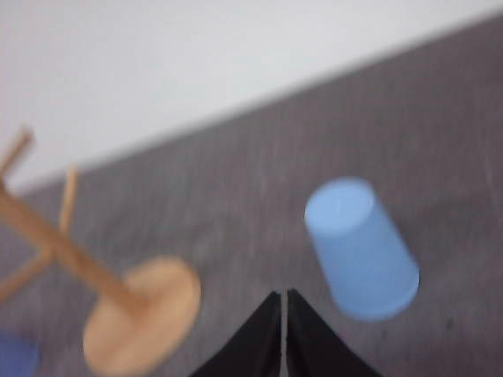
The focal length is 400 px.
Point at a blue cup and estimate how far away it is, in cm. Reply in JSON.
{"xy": [372, 272], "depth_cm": 31.7}
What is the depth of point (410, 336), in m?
0.329
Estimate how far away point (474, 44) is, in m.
0.604
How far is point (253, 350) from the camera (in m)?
0.087
